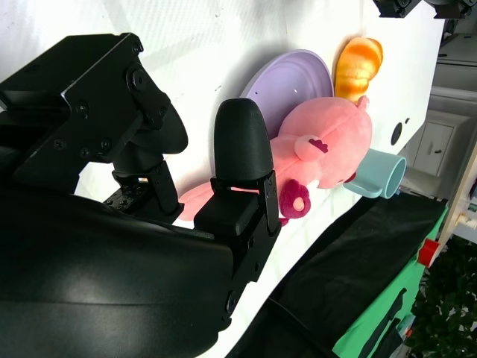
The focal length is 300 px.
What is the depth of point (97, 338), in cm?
6.2
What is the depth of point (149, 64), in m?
0.235
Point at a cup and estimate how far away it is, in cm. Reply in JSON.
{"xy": [380, 173], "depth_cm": 48.8}
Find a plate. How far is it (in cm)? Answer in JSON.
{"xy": [295, 77], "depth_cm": 35.5}
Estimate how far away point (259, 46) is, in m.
0.313
